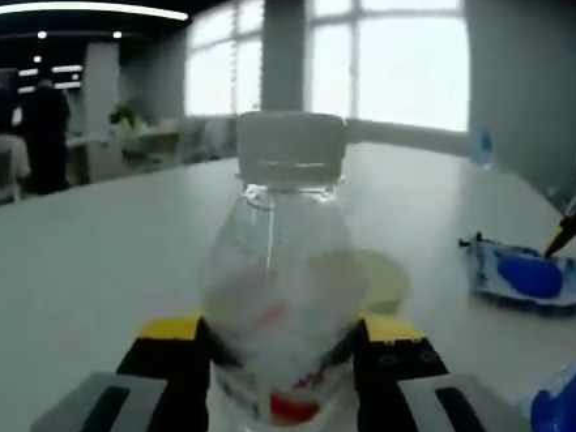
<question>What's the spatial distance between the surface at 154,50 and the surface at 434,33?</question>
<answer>5.06 m.</answer>
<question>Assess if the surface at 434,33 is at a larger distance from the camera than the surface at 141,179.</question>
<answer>Yep.</answer>
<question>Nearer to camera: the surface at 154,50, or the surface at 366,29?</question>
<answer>The surface at 366,29.</answer>
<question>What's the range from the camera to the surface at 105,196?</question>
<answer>0.56 m.</answer>
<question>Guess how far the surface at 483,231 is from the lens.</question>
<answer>0.43 m.</answer>
